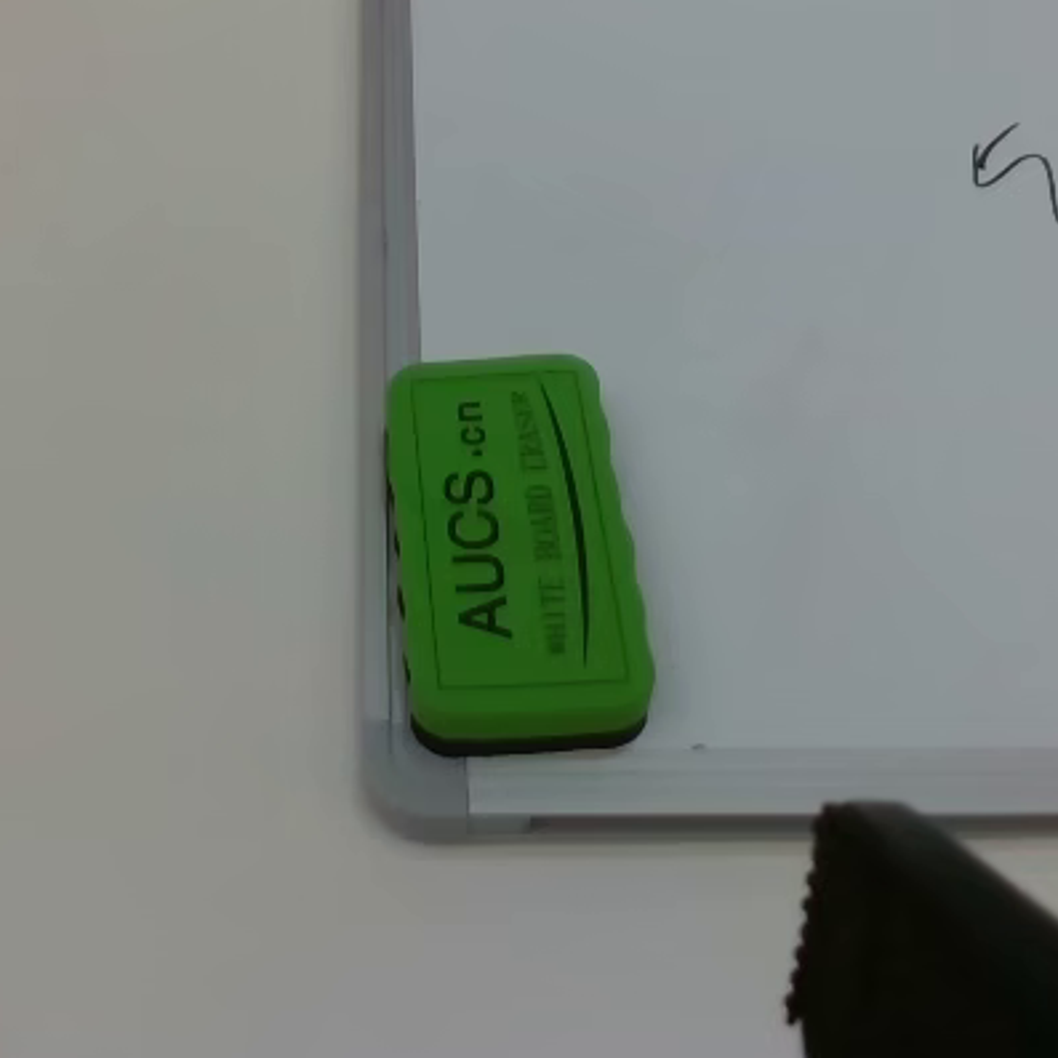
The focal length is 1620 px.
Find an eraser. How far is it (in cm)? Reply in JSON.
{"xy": [518, 595], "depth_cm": 39.0}
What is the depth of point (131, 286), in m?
0.485
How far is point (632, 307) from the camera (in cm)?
46.9
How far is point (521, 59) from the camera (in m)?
0.534
